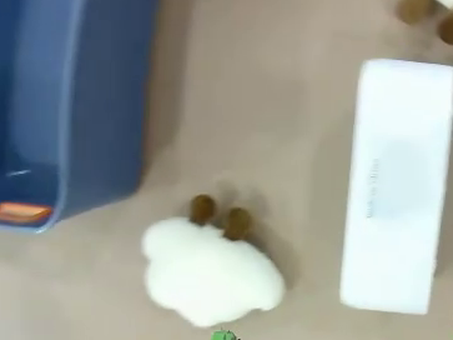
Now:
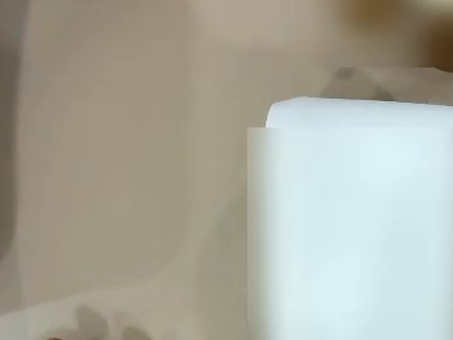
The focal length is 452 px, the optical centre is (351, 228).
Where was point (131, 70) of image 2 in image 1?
[273, 37]
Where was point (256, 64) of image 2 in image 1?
[348, 38]
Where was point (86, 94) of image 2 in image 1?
[242, 49]
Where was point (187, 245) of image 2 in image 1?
[300, 140]
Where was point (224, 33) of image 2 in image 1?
[330, 19]
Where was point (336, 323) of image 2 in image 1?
[379, 151]
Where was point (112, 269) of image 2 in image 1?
[249, 154]
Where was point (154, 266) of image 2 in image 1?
[277, 152]
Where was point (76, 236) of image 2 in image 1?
[226, 134]
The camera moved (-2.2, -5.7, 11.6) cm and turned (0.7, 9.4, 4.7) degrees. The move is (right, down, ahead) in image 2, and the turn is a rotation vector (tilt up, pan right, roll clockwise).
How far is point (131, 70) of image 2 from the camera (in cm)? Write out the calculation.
Same point in image 1: (273, 37)
Lens distortion: too large to triangulate
Depth by eye ~ 15.9 cm
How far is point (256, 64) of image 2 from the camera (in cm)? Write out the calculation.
Same point in image 1: (348, 38)
Lens distortion: too large to triangulate
Depth by eye ~ 15.8 cm
